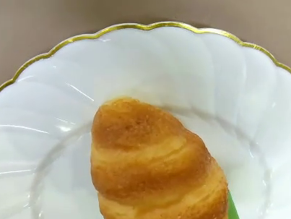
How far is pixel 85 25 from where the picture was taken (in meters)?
0.110

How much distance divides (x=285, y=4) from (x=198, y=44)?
0.178 ft

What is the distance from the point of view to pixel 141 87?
11.2 centimetres

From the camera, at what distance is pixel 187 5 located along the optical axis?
0.359ft

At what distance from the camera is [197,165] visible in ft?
0.328

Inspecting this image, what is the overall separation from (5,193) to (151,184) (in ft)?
0.294

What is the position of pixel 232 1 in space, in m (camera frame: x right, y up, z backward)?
(0.039, 0.050, -0.109)

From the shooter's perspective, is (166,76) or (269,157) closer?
(166,76)

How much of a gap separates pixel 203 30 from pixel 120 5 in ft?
0.123

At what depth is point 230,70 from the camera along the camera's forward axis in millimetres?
109

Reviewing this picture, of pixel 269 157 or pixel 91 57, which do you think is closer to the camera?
pixel 91 57

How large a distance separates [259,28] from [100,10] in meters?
0.074

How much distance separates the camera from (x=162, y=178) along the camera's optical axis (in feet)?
0.312

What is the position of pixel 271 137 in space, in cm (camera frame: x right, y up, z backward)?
(6.6, -1.3, -12.5)

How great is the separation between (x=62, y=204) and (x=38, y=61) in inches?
3.22

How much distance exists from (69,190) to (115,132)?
58mm

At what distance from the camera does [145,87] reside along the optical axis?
11.2 centimetres

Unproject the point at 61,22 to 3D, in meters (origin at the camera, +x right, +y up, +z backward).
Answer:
(-0.037, 0.039, -0.109)

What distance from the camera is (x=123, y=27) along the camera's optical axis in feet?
0.332

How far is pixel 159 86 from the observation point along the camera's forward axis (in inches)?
4.42
